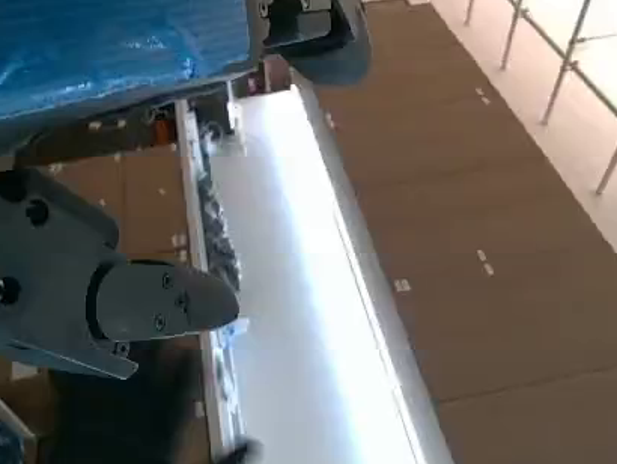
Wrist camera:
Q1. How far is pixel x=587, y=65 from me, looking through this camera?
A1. around 314 cm

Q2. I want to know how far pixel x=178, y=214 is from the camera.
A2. around 246 cm

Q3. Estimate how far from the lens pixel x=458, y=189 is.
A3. around 234 cm

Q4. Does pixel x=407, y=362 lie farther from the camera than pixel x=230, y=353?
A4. no

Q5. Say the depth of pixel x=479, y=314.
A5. around 198 cm

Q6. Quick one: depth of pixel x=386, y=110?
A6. around 267 cm

